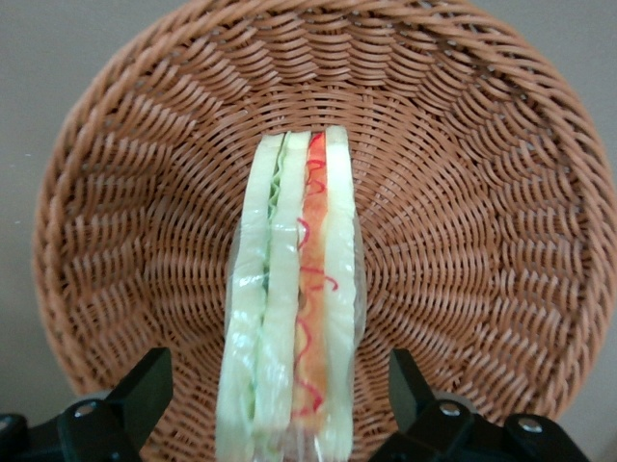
Is point <24, 221> nearer than 500mm to the camera or not?
1) No
2) Yes
2
closer to camera: point <182, 91> or point <552, 443>?
1) point <182, 91>
2) point <552, 443>
2
Give me the range from the camera to point <407, 93>.
1) 339mm
2) 79mm
3) 208mm
4) 128mm
3
